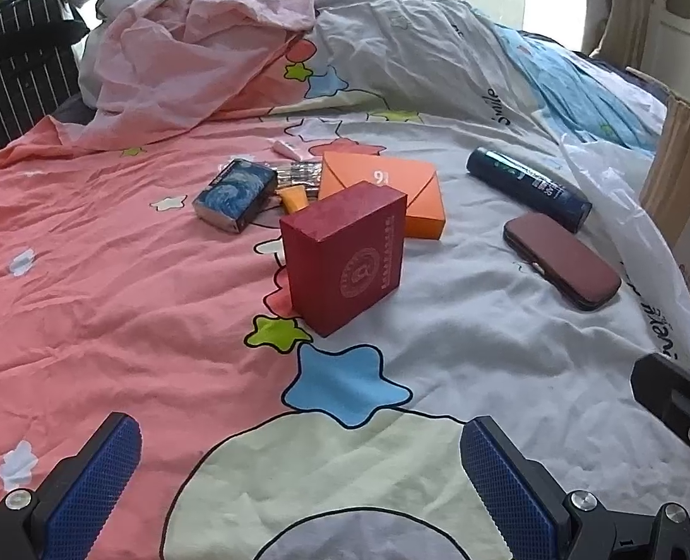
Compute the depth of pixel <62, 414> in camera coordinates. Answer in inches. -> Around 7 in.
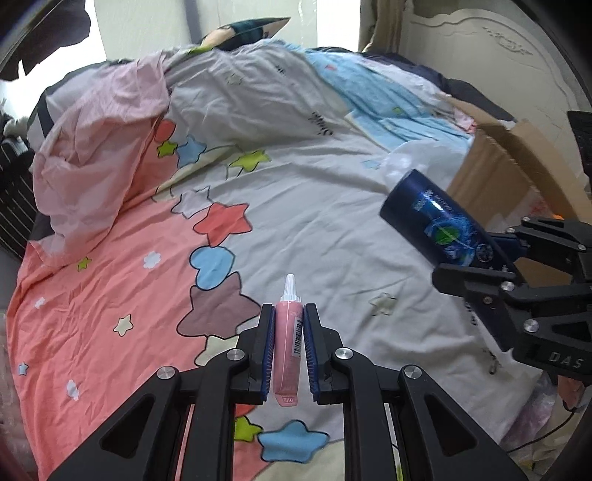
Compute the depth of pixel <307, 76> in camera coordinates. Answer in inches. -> Around 15 in.
